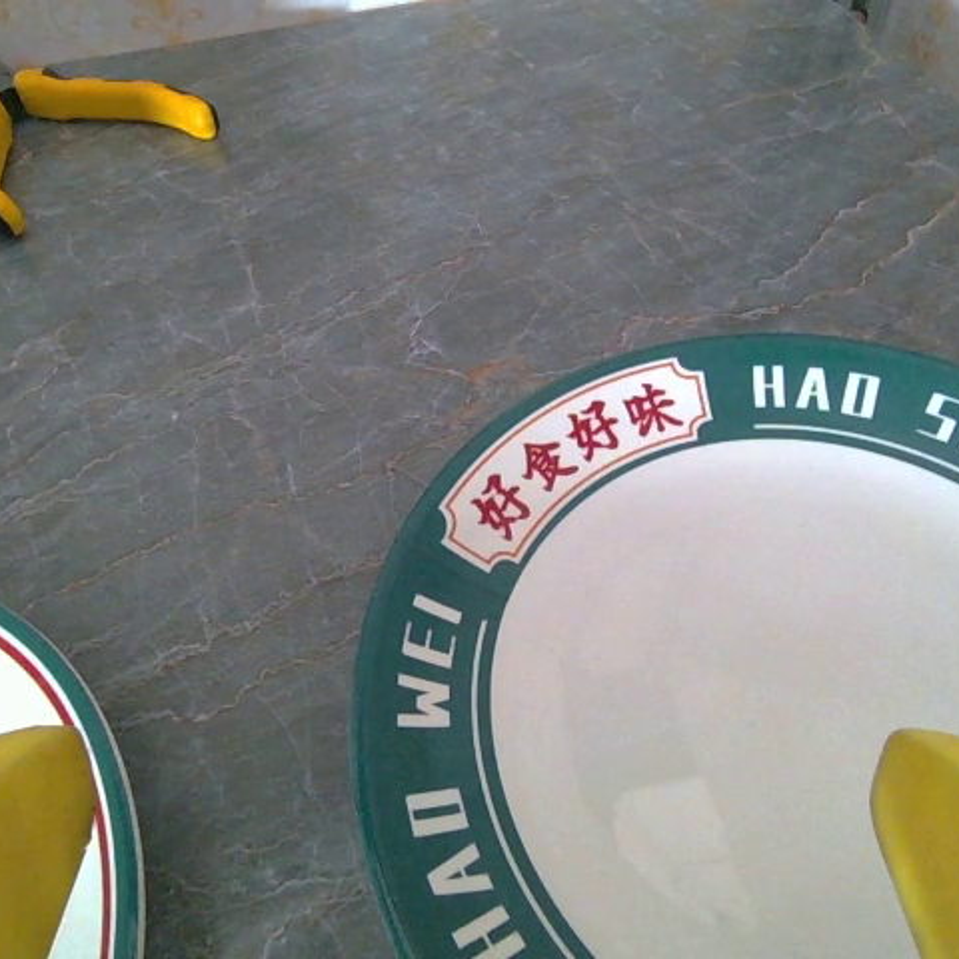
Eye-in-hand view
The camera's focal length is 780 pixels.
Is the target, the plate seen at 734,558, left or right of where the fingers are?
right

how far in front of the tool tip is the plate seen at 734,558, along the approach
I need it in metres.
0.08 m

